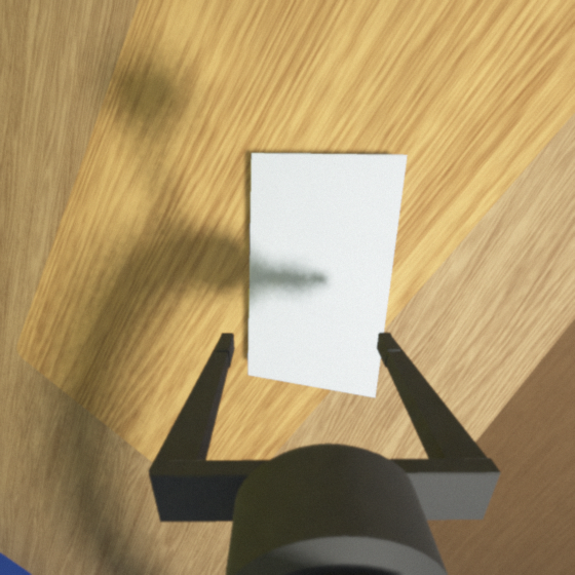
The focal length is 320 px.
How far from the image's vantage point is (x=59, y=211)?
38.1 centimetres

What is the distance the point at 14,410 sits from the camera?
0.490 m

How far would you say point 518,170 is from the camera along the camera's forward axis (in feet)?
0.843

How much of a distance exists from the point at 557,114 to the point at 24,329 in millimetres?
628

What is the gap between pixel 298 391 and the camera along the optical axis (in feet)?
1.166

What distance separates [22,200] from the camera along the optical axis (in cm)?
39.1

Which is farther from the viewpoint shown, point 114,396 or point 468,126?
point 114,396

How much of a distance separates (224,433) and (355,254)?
27.8cm

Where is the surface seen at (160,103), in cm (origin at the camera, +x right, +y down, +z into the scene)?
(-12.5, -18.2, 31.6)

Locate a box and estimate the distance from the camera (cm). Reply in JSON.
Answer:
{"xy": [321, 266], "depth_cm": 28.4}

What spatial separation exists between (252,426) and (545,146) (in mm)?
392

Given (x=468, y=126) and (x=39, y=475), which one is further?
(x=39, y=475)

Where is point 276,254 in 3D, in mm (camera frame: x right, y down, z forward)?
(-10, -30, 292)

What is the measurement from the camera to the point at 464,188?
0.269m

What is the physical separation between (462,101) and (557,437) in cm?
134.0

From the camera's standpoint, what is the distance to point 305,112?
11.25 inches

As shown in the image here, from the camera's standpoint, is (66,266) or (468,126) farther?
(66,266)

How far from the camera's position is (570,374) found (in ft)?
3.436
